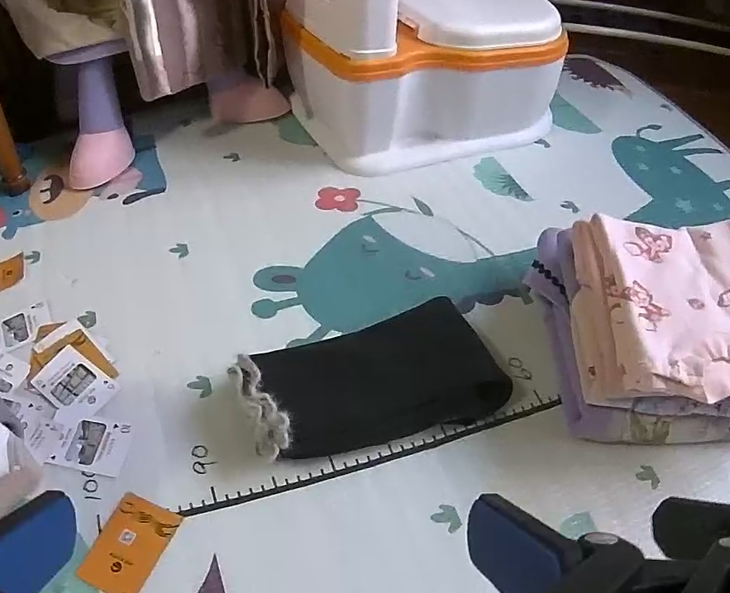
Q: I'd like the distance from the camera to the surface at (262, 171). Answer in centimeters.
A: 80.5 cm.
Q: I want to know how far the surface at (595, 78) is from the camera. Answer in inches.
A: 42.3 in.
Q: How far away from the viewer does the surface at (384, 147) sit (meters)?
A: 0.803 m.
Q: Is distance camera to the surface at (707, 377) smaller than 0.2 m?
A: No.
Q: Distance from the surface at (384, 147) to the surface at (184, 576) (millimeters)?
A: 585 mm.
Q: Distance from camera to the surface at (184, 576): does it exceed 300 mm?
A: Yes.
